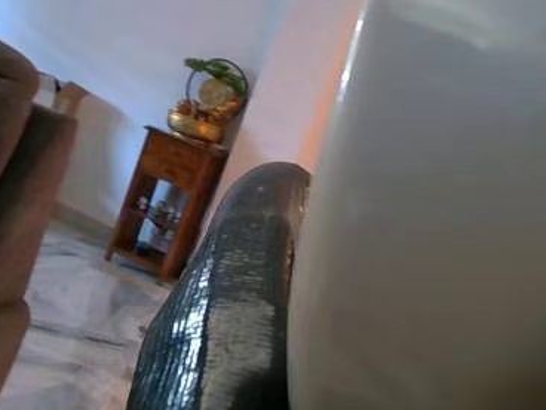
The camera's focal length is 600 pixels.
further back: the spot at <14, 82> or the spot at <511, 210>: the spot at <14, 82>
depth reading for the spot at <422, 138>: 62 mm
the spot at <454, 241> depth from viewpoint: 63 mm
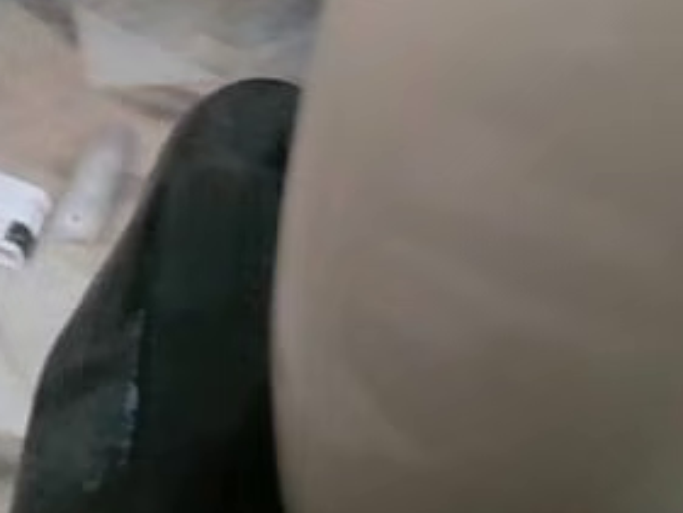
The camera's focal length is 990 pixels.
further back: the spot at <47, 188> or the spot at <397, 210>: the spot at <47, 188>
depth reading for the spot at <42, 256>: 1136 mm
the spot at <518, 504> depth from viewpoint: 71 mm
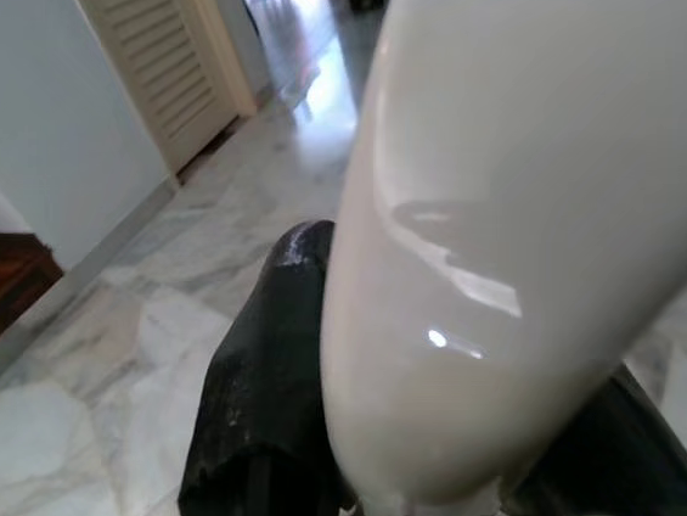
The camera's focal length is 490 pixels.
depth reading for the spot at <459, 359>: 64 mm
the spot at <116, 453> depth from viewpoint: 1003 mm
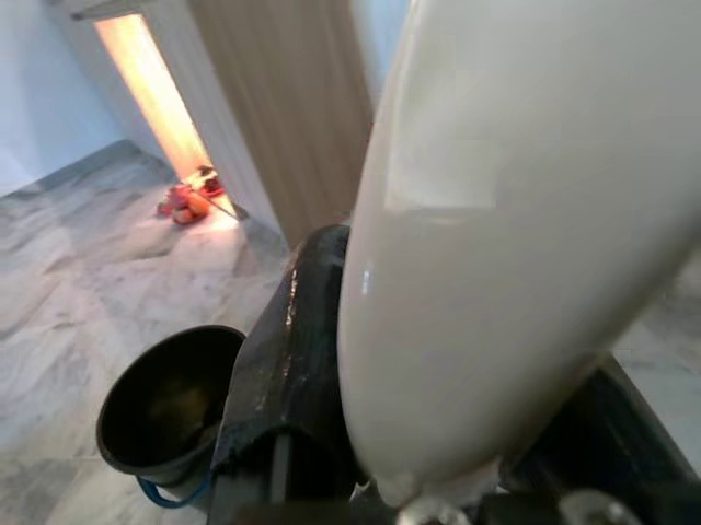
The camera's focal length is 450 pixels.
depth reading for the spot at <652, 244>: 55 mm
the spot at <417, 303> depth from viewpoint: 65 mm
